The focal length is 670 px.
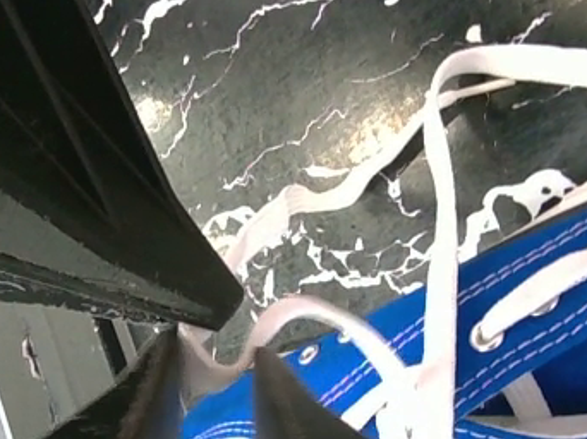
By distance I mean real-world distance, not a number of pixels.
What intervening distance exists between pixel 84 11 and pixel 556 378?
14.7cm

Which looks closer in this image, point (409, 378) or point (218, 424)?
point (409, 378)

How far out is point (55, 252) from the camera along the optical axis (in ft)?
0.38

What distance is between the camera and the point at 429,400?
0.17m

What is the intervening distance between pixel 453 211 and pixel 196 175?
0.13 meters

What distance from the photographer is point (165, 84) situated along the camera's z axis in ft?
1.05

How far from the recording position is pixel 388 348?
0.19m

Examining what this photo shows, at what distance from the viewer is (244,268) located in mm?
297

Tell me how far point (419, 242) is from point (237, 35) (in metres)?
0.12

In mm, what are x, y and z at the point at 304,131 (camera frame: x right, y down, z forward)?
(4, -35, 274)

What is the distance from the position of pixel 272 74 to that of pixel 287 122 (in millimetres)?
22

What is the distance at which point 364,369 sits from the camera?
20.0 centimetres

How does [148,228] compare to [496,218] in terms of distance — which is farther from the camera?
[496,218]

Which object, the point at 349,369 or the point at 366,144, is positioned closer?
the point at 349,369

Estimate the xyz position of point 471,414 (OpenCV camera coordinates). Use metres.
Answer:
(0.047, 0.052, 0.180)

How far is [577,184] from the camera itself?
0.22 m

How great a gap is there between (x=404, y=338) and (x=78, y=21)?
0.401 ft

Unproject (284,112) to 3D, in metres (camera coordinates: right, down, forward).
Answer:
(-0.005, -0.043, 0.280)

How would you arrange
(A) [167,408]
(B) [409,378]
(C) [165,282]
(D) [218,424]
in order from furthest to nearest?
(D) [218,424]
(B) [409,378]
(C) [165,282]
(A) [167,408]

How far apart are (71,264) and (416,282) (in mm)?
156

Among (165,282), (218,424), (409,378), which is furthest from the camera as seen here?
(218,424)

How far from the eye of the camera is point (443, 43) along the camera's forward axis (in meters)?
0.24

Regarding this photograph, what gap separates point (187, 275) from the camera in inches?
5.32
